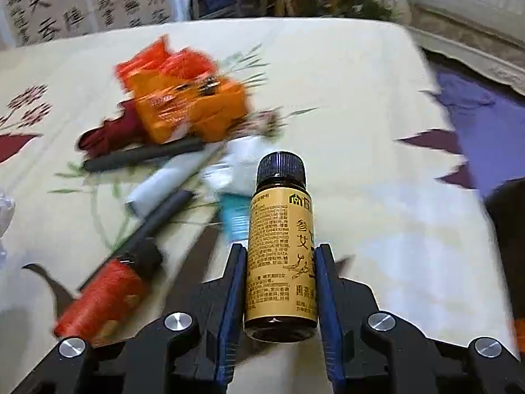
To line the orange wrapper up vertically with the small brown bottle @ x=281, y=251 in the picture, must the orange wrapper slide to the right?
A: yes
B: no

A

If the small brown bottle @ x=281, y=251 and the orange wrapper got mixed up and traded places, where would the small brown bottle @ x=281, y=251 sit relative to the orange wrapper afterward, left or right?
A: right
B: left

B

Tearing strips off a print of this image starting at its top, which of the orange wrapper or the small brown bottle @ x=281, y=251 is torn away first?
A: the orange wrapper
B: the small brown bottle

A

